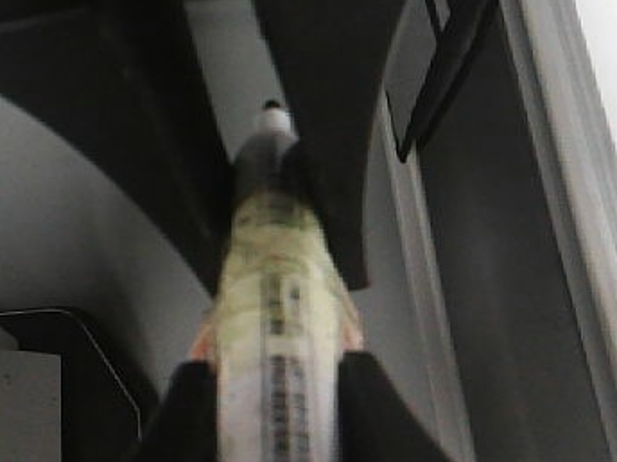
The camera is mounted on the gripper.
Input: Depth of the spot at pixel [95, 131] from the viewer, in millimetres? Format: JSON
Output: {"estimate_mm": 115}
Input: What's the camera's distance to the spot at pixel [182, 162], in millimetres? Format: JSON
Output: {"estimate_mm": 123}
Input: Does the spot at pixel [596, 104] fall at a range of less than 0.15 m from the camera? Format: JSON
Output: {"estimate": false}
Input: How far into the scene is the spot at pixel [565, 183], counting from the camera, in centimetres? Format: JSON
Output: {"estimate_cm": 31.5}
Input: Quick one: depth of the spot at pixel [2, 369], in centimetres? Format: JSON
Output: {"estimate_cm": 79.0}
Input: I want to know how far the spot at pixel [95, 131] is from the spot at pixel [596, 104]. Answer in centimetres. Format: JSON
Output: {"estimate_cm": 23.7}
